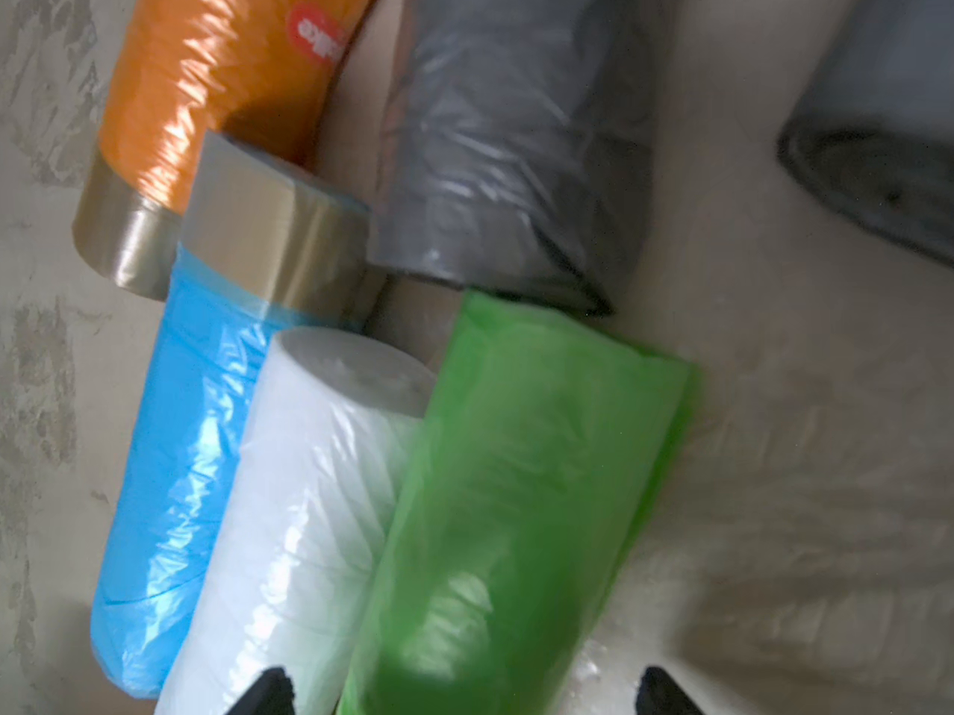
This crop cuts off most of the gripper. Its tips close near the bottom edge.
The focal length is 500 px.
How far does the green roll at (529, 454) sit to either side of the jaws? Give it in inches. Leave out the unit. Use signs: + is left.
-0.4

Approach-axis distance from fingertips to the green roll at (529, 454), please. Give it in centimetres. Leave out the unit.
0.7

